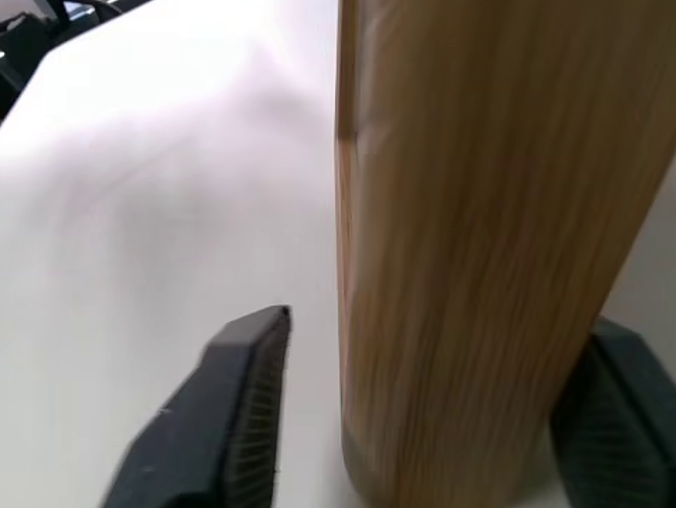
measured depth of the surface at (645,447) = 6.1 cm
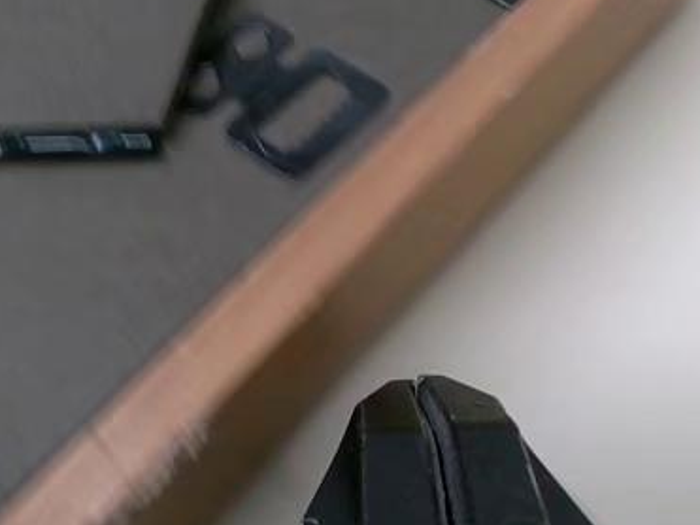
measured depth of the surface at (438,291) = 12.2 cm
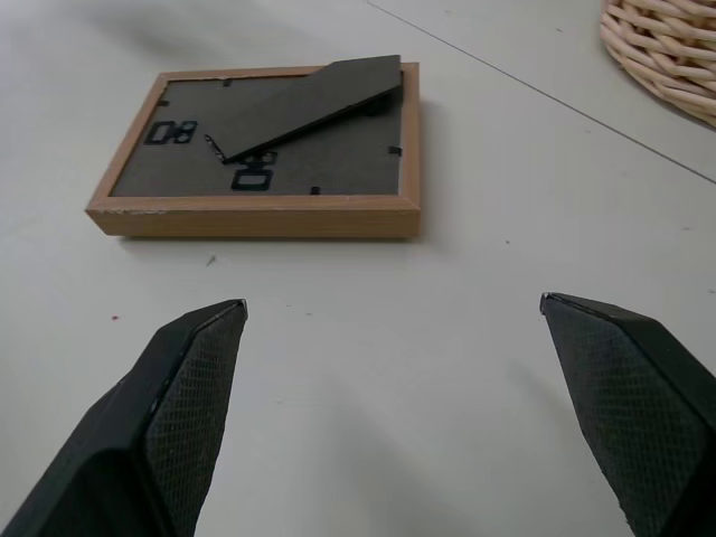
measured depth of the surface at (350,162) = 20.7 cm
